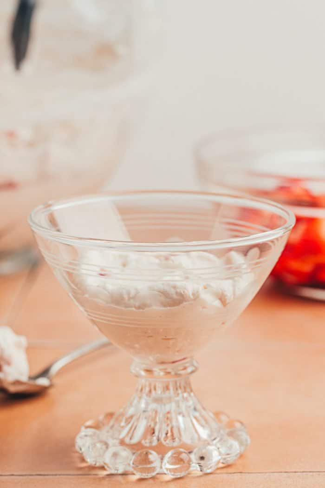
I need to know: is the rim of glass dish located at (160, 244) over 20 cm from the camera? Return a boolean. True
I need to know: is the whipped cream dessert located at (164, 297) over 18 cm from the camera? Return a boolean. True
I need to know: is pixel (112, 225) over 70 cm from the camera? Return a boolean. False
I need to know: is the glass dessert dish located at (161, 310) over 24 cm from the camera? Return a boolean. True
